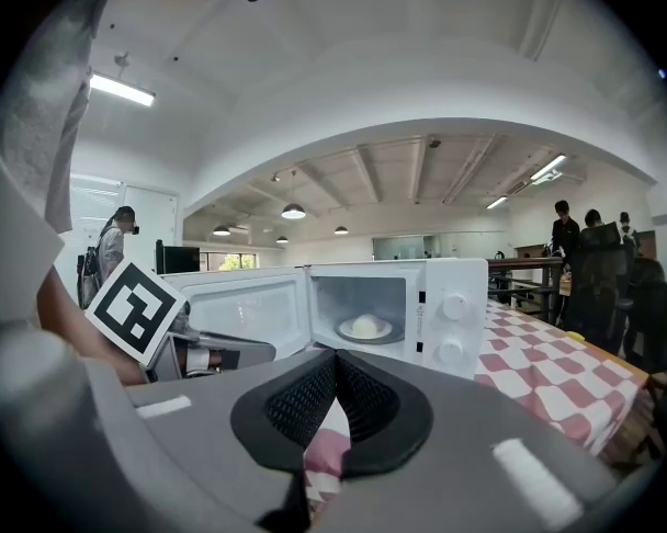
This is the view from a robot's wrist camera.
The real-world distance between pixel column 206, row 227 and pixel column 195, row 335 is approximately 242.3 in.
A straight line from pixel column 252, row 131 to pixel column 279, row 297 would be 92.9 in long.
The camera is separated from pixel column 320, row 249 by 210.6 in.
The distance from the camera to pixel column 219, row 350 comes out to 5.2 in.
Pixel column 206, row 227 appears at a camera distance of 180.9 in.
In the real scene, pixel column 418, row 275 and pixel column 320, row 249 are separated by 201.4 in, point to point.
When pixel column 279, row 297 and pixel column 418, row 275 are compared by distance to the camera, the closer is pixel column 418, row 275.
The distance from the camera to pixel column 252, row 131 is 64.9 in.
